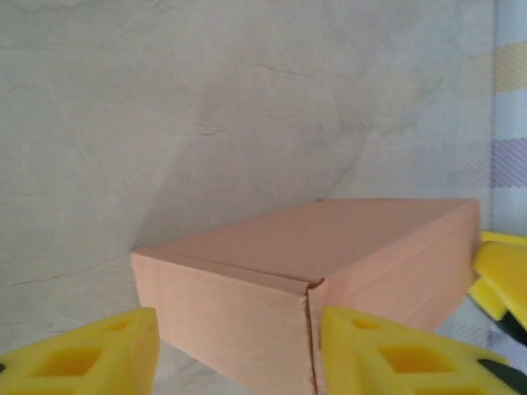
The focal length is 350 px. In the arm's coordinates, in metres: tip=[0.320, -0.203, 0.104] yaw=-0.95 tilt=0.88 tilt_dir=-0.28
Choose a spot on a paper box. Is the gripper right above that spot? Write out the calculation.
Paper box: at (238, 292)
Going straight down, the gripper lands at: (103, 278)
Error right in the picture ≈ 0.011 m
Error up in the picture ≈ 0.005 m (measured in the arm's xy plane; from this camera angle, the point appears below the landing spot)
Picture right, in the arm's axes = (cos(yaw), sin(yaw)) = (cos(-0.95), sin(-0.95)) = (0.582, -0.813)
Picture up, in the arm's axes = (-sin(yaw), cos(yaw)) = (0.813, 0.582)
Move = error right × picture right + error up × picture up = 0.011 × (0.582, -0.813) + 0.005 × (0.813, 0.582) = (0.010, -0.006) m
Target = tip + move = (0.320, -0.203) + (0.010, -0.006) = (0.330, -0.209) m
Length of the move = √(0.010² + (-0.006)²) = 0.012 m
Lined up (within 0.02 m)? 0.012 < 0.02, so yes
